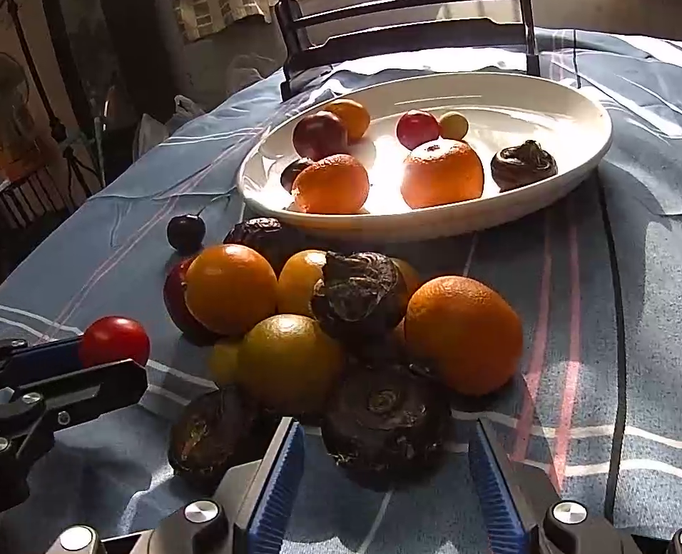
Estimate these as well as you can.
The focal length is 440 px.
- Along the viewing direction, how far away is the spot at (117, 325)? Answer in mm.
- The camera is 157 mm from the spot at (117, 325).
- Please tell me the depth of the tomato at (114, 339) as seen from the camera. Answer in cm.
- It's roughly 15.4 cm from the lens.
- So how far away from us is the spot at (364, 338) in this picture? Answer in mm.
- Roughly 144 mm.
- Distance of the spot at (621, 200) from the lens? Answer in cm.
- 20.3 cm, roughly.
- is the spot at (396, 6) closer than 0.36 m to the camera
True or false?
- false
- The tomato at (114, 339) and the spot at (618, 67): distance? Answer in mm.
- They're about 594 mm apart.
